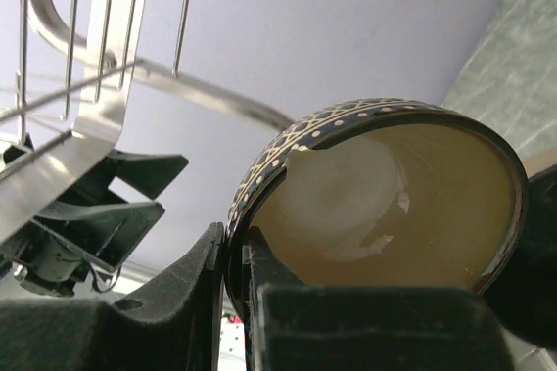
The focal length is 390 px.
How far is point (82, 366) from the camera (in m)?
0.030
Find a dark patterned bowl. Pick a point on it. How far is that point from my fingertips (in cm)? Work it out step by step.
Where the fingertips would meet: at (243, 228), depth ≈ 14.9 cm
Dark patterned bowl: at (469, 178), depth ≈ 14.9 cm
Forward = object depth - fingertip depth = 14.9 - 14.9 = 0.0 cm
Right of the fingertips ≈ 8.8 cm
Down from the fingertips ≈ -1.9 cm
Total distance = sqrt(forward^2 + right^2 + down^2) = sqrt(0.0^2 + 8.8^2 + (-1.9)^2) = 9.0 cm
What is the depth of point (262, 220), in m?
0.153
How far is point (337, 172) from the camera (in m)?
0.163
